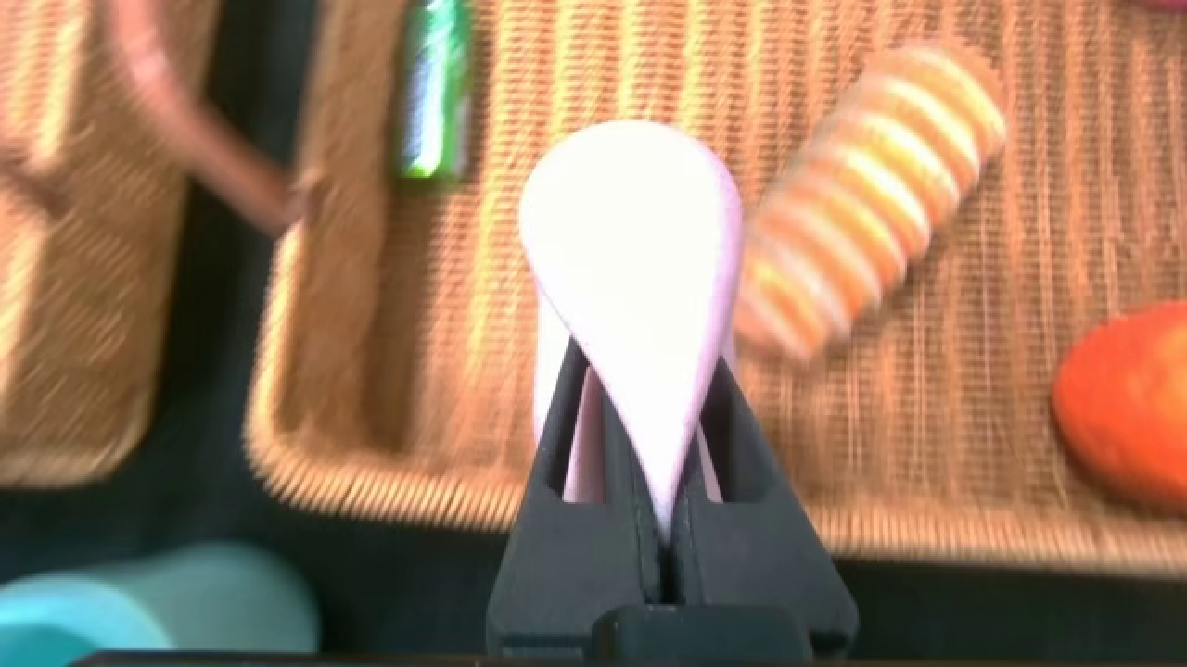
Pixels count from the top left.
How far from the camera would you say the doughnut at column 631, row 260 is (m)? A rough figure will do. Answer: 0.10m
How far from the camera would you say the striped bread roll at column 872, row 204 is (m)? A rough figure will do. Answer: 0.23m
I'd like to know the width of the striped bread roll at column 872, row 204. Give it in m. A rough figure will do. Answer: 0.06m
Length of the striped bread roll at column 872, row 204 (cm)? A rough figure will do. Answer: 14cm
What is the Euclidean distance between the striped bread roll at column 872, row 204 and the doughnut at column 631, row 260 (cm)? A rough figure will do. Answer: 17cm
